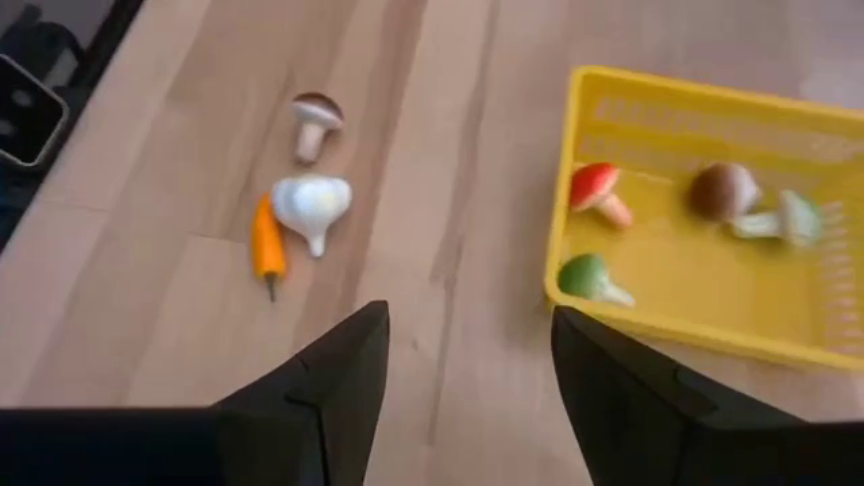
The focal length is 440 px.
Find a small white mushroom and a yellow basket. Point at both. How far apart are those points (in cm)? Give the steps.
Small white mushroom: pixel (316, 108), depth ≈ 22.5 cm
Yellow basket: pixel (748, 297), depth ≈ 21.1 cm
Offset across the image ≈ 23.3 cm
Depth offset = 22.5 - 21.1 = 1.4 cm
Total distance = √(offset across the image² + depth offset²) = √(23.3² + 1.4²) = 23.3 cm
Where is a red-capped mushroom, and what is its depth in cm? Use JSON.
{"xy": [596, 177], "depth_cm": 20.7}
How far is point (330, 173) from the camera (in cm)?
24.0
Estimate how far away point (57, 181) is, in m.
0.238
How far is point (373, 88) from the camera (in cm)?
26.1
